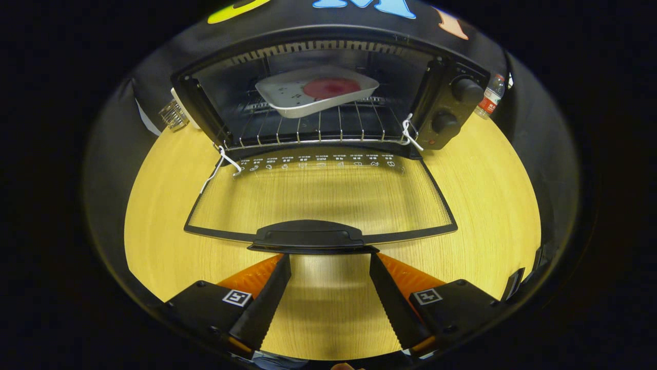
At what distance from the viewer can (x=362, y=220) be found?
0.576 ft

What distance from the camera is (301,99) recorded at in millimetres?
173

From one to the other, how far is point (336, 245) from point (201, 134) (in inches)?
15.67

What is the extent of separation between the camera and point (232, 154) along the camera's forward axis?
7.62 inches

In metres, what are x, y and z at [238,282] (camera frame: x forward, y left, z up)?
(0.079, 0.064, -0.074)

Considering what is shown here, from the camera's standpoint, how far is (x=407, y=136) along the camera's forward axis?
17.6 cm

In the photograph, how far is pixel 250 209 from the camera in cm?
18.6

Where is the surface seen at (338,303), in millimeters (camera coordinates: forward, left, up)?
(121, -5, -128)

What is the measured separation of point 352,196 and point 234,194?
6.18 inches

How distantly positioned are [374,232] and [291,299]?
12.2cm

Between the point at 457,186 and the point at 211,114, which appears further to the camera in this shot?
the point at 457,186

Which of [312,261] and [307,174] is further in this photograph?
[307,174]

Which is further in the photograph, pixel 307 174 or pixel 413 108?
pixel 307 174

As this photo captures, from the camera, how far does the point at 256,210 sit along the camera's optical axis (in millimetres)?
185

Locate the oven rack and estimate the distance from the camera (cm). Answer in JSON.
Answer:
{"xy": [319, 128], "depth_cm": 18.9}

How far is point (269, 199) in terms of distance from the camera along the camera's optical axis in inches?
7.65

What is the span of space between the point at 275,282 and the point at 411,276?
9.8 cm

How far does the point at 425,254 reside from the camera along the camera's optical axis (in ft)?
0.482
